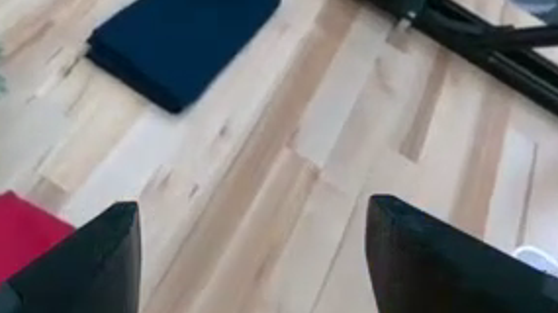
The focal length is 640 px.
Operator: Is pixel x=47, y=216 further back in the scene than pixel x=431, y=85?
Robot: No
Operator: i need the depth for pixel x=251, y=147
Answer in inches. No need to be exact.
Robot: It's about 25 inches away.
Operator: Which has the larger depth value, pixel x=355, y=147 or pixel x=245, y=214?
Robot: Pixel x=355, y=147 sits farther back.
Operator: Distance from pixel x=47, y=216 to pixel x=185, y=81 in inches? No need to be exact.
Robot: roughly 8 inches
